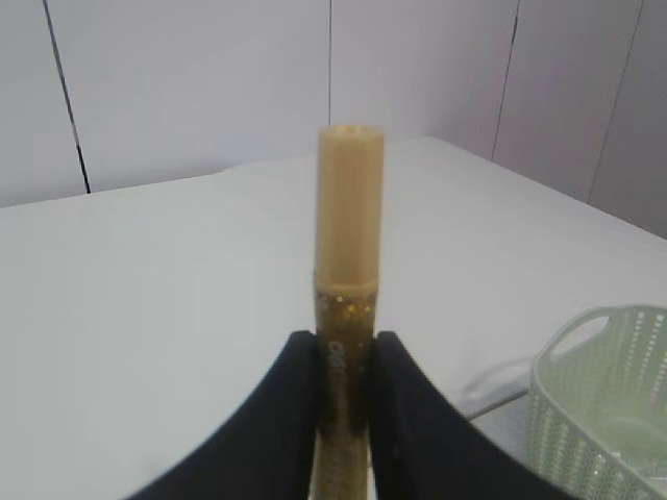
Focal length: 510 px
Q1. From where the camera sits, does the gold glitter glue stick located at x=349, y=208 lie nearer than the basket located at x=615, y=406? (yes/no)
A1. Yes

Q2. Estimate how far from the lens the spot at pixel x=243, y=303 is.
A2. 51.5cm.

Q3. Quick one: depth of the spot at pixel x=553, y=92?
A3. I'd say 106.8cm.

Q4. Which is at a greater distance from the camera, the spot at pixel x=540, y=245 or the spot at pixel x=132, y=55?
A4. The spot at pixel x=132, y=55, by depth.

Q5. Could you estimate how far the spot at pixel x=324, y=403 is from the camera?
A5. About 11.1cm.

